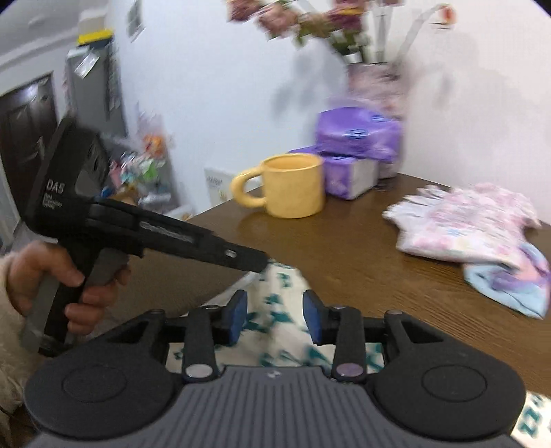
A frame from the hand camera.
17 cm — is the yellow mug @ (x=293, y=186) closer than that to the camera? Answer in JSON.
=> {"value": false}
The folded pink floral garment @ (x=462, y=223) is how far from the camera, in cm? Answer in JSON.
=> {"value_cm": 25.4}
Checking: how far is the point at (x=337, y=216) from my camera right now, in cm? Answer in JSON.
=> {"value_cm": 38.1}
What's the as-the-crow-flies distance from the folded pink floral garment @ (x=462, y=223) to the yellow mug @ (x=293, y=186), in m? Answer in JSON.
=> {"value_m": 0.235}
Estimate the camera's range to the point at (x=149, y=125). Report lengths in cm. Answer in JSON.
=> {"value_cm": 159.7}
